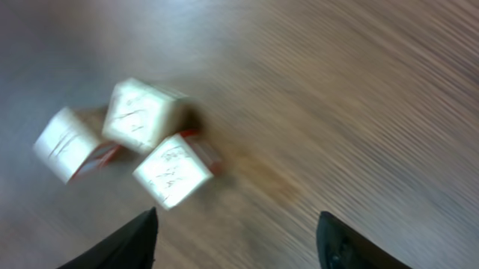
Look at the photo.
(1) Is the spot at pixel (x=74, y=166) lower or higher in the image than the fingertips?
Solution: Higher
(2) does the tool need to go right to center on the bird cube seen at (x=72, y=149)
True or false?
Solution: False
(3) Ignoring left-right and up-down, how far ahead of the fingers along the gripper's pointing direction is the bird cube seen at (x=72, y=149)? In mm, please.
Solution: 47 mm
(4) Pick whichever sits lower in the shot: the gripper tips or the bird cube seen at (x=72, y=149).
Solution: The gripper tips
